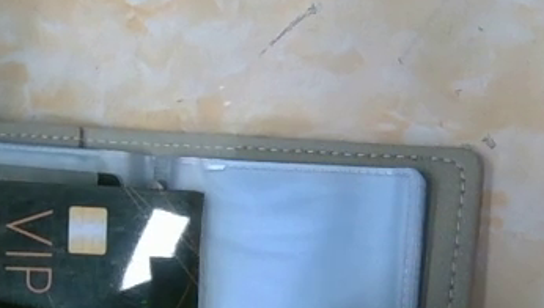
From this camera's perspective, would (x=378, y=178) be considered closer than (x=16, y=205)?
Yes

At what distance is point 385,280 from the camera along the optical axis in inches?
5.79

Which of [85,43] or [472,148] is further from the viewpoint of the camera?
[85,43]

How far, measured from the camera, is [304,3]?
0.557ft

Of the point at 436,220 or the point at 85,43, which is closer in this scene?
the point at 436,220

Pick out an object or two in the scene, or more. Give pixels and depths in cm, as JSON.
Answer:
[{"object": "card holder", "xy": [315, 245], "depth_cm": 15.4}]

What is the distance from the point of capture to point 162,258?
165 mm

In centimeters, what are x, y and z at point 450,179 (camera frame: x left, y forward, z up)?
(-4.0, 15.0, -0.6)

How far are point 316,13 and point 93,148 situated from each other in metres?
0.07

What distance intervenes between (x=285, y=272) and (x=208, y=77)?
0.05 meters

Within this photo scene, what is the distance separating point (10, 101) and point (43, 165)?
0.03 metres

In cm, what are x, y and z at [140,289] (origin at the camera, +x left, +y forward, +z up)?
(3.1, 16.5, -3.3)

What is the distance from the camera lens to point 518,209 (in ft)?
0.47

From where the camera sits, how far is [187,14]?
0.599 ft

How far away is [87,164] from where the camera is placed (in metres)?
0.18

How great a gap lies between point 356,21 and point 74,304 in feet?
0.31

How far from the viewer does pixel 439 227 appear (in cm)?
14.9

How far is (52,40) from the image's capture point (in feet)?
0.65
